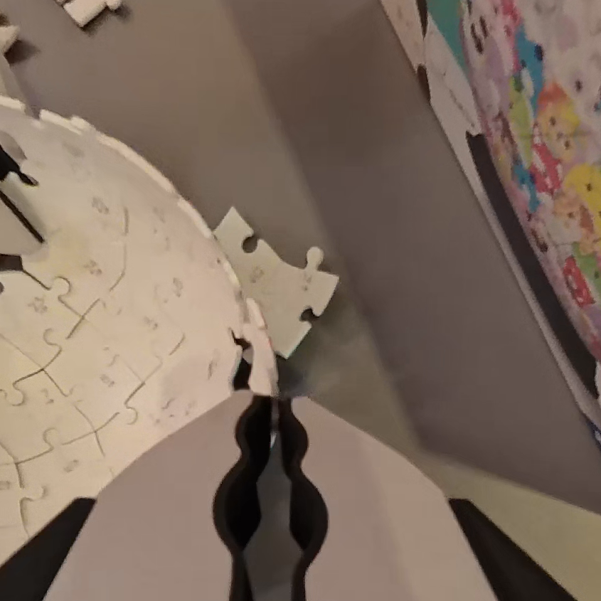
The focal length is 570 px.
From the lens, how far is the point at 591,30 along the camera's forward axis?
10.4 cm

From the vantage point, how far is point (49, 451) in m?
0.172

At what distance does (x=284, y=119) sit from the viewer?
22.1cm

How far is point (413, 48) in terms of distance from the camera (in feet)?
0.674

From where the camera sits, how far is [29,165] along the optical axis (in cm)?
16.5

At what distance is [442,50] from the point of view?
0.585ft

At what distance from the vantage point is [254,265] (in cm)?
20.3
